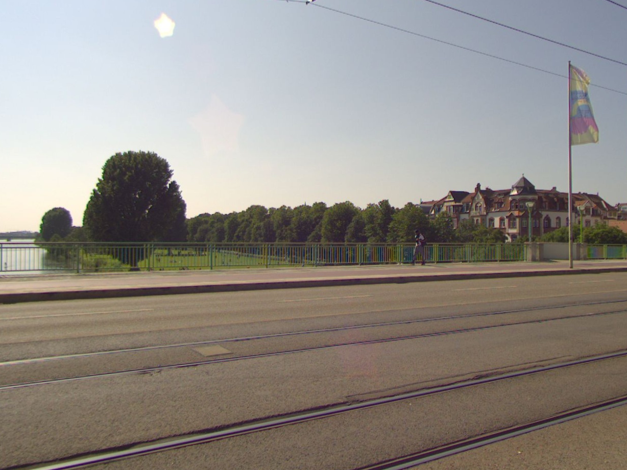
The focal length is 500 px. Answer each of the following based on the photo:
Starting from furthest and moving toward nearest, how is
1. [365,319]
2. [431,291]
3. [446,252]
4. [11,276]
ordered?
[446,252] > [11,276] > [431,291] > [365,319]

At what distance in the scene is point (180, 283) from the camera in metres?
14.4

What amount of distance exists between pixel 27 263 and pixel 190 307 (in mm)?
9832

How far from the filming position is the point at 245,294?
42.4 feet

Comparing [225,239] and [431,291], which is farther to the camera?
[225,239]

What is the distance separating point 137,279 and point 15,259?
5.14 metres

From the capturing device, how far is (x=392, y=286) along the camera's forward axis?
15.0m

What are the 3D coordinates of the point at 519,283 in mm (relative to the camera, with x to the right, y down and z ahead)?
(6512, 1470, 16046)

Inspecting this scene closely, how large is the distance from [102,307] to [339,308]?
4.93 m

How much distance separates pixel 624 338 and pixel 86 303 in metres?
10.0

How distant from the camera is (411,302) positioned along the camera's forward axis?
1021cm

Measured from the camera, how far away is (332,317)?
27.2 feet

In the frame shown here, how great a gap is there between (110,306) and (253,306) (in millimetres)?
2915

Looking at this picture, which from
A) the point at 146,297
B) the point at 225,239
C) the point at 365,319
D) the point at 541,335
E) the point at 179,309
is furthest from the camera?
the point at 225,239

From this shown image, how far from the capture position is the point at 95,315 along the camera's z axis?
904cm

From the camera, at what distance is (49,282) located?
44.0 feet

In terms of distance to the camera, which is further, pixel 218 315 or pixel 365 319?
pixel 218 315

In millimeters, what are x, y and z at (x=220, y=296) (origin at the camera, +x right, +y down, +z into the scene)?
(-2279, 1456, 12322)

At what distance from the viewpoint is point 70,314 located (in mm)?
9295

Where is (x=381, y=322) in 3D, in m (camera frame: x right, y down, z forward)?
(1.09, 1.34, 8.09)

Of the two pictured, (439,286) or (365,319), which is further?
(439,286)

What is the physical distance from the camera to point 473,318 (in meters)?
8.51

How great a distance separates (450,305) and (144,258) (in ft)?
41.9
